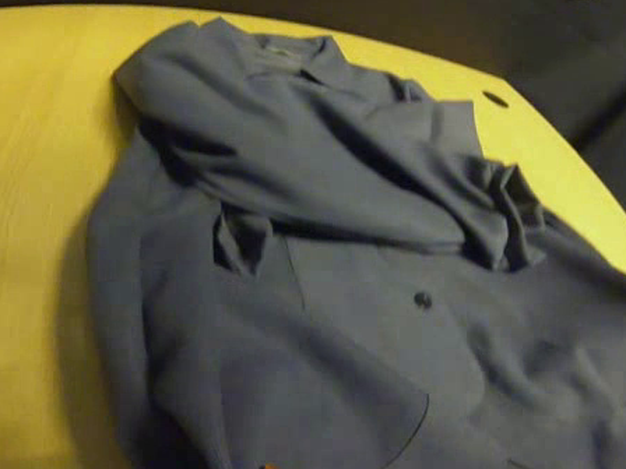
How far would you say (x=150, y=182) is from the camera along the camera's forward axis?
0.28m

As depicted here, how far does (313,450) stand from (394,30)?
0.69 m

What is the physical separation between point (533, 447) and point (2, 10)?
2.720ft

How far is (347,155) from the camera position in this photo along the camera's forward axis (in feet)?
1.19

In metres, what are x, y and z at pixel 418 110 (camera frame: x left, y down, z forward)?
(-0.119, -0.155, 0.469)

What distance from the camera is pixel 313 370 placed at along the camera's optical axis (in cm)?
21.6

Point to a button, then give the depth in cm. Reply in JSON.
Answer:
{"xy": [422, 300], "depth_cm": 31.4}

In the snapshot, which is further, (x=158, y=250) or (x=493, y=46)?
(x=493, y=46)

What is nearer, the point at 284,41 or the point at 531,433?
the point at 531,433

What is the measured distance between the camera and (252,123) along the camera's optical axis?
317mm

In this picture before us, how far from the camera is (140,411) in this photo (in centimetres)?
17.0

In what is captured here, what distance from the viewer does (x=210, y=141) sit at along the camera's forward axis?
28.8 centimetres

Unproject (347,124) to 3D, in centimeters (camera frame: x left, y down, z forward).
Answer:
(-3.1, -10.6, 37.1)

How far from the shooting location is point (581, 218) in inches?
21.63

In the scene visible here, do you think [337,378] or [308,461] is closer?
[308,461]

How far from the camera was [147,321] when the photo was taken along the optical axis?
202 millimetres

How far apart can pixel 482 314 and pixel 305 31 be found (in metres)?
0.53

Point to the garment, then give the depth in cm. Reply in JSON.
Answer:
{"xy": [327, 299], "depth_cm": 27.9}

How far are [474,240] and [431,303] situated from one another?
87 millimetres
